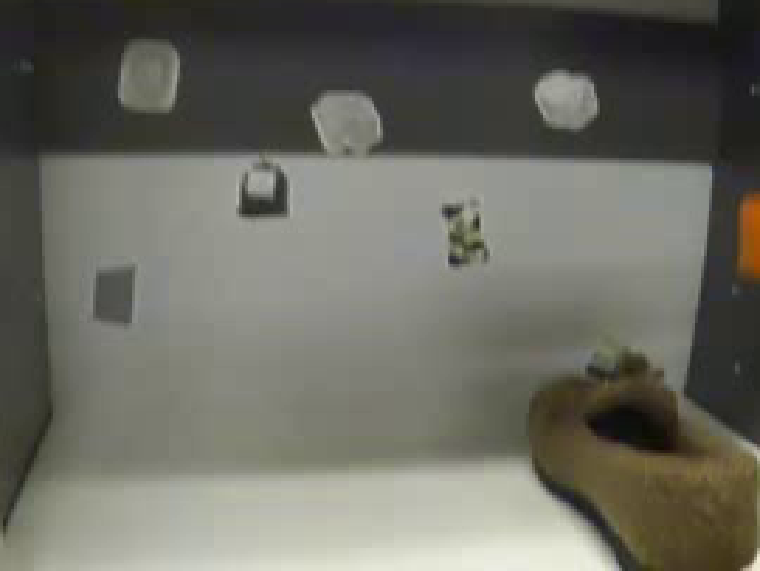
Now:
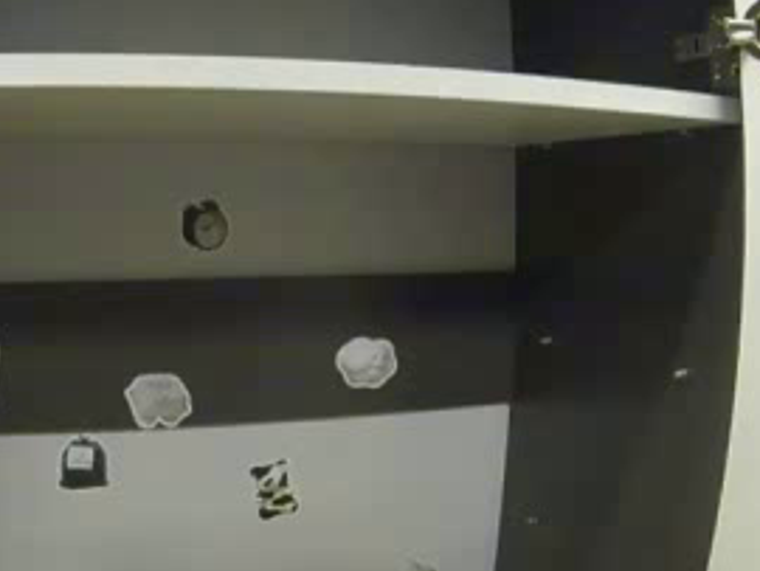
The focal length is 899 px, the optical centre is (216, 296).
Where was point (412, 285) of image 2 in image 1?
[611, 25]
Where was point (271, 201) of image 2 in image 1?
out of view
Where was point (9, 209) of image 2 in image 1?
out of view
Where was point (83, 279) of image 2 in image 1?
out of view
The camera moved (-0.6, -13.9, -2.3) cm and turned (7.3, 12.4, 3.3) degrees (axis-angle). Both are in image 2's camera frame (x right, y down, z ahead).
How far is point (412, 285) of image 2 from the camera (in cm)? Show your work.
In image 1: (611, 25)
Lens distortion: too large to triangulate
Depth by eye ≈ 65.8 cm
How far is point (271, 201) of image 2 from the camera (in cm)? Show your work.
In image 1: out of view, so can't triangulate
Depth by eye ≈ 63.4 cm
